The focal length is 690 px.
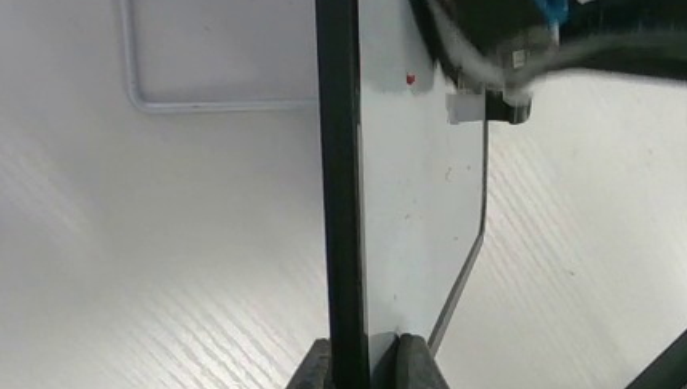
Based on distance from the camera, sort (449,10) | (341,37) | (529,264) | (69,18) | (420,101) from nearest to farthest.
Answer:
(341,37), (449,10), (420,101), (69,18), (529,264)

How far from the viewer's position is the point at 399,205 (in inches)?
5.30

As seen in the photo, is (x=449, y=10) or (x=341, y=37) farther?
(x=449, y=10)

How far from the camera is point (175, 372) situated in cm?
29.3

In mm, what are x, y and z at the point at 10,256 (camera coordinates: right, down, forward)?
(-128, 25, 272)

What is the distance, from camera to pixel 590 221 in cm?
34.7

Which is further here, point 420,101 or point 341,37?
point 420,101

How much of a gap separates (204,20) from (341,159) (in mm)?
197

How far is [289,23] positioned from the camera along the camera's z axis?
0.965ft

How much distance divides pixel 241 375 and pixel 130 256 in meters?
0.070

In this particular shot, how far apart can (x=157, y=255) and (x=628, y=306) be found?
24.3 cm

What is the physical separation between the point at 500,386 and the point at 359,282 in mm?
258

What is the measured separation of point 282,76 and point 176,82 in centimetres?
4.3

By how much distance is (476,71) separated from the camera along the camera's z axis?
13.3cm

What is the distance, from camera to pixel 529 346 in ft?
1.127

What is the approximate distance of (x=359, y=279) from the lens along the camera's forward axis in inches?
4.29

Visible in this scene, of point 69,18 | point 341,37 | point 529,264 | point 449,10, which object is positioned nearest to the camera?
point 341,37

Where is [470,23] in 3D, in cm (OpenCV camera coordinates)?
(2.3, -3.0, 12.6)

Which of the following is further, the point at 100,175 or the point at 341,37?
the point at 100,175

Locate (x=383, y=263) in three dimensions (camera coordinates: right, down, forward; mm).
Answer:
(7, 12, 121)

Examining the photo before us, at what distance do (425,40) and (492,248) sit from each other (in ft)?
0.659

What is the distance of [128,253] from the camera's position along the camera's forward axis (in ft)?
0.932

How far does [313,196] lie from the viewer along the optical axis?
303 millimetres
